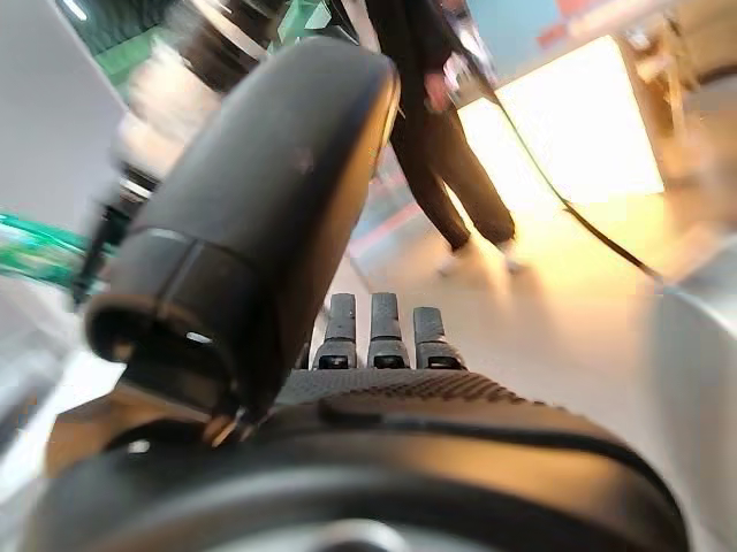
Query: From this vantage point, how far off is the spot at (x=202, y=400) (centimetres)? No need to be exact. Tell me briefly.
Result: Depth: 5 cm.
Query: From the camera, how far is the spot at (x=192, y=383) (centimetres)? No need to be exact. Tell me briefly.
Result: Somewhere near 5 cm.
